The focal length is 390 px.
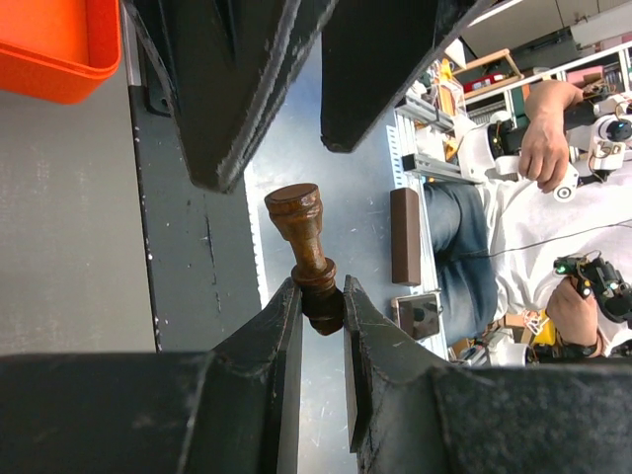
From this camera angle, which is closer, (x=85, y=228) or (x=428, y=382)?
(x=428, y=382)

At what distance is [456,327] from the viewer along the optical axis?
0.860 metres

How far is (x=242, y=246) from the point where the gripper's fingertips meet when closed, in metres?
0.267

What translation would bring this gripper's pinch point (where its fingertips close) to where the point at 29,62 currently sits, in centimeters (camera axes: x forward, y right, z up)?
(8.7, -18.1, 12.7)

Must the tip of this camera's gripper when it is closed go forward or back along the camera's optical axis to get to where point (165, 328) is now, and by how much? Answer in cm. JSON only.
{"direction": "forward", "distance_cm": 17.8}

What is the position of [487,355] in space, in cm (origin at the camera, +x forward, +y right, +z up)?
(86.7, 37.6, -26.8)

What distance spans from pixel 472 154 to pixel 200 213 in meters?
0.769

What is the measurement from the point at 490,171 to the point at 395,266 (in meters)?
0.476

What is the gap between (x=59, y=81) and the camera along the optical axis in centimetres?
26.0

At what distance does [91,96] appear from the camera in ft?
1.011

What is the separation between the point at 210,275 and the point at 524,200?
0.860m

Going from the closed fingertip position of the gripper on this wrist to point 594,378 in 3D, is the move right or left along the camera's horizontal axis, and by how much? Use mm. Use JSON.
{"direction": "right", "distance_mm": 23}

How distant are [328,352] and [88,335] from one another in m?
0.284

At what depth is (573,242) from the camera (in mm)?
887

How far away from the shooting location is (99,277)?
293mm

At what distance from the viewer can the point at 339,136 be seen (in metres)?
0.146

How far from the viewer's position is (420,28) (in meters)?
0.118

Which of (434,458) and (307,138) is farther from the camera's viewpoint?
(307,138)

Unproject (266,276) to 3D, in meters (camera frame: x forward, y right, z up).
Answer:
(0.423, -0.060, -0.043)

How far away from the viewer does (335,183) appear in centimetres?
55.4

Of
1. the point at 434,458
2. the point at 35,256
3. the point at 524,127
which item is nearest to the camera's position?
the point at 434,458

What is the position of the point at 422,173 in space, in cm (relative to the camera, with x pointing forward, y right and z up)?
(77.7, 20.3, 13.0)

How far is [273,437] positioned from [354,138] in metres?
0.106

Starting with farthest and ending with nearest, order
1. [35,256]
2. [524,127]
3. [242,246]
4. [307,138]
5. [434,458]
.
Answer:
[524,127] → [307,138] → [242,246] → [35,256] → [434,458]

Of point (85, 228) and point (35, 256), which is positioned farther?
point (85, 228)

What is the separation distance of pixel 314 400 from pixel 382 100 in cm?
40.4

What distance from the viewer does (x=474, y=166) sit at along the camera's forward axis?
3.104 feet
